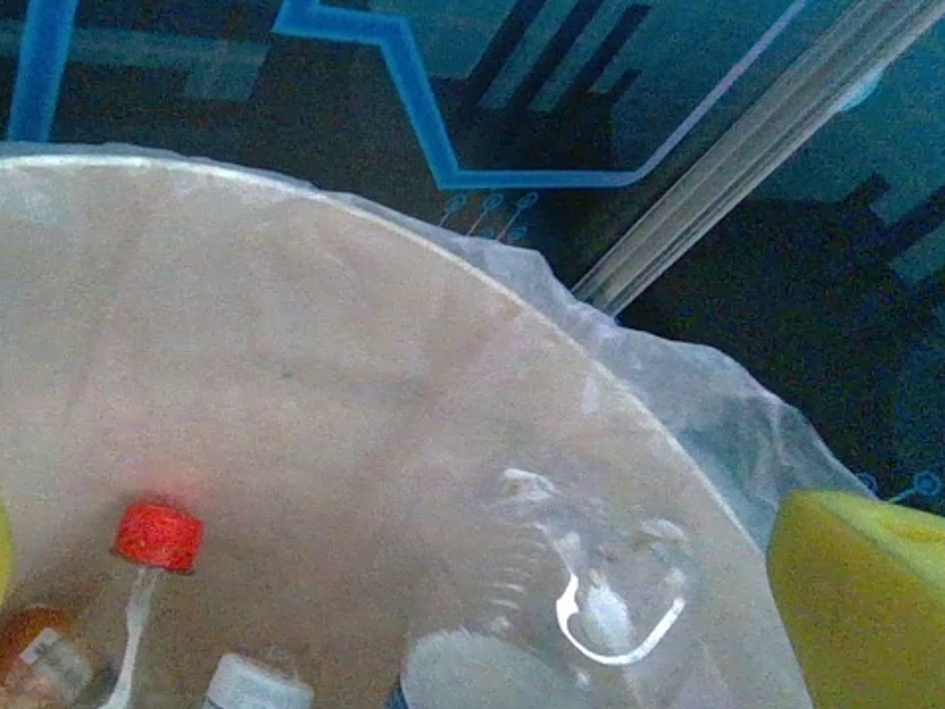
What lateral offset separates the white cap seen at <246, 690> from the gripper's fingertips?

Lining my fingers up with the white cap seen at <246, 690> takes a sideways move of 4.1 centimetres to the left.

How far forward must the end effector still travel before its fingertips come level with the white cap seen at <246, 690>?

For the fingertips to be even with the white cap seen at <246, 690>, the arm must advance 7.4 centimetres.

how far left-right is the bin seen at <80, 327> relative to the hand

Seen from the wrist camera, the bin seen at <80, 327> is offset from the fingertips by 8.4 centimetres to the left.

How much higher or lower than the tool line is the white cap seen at <246, 690>, as seen by the wrist camera?

Aligning the fingers with the white cap seen at <246, 690>, as seen in the wrist camera, takes a vertical move of 15.0 centimetres down.

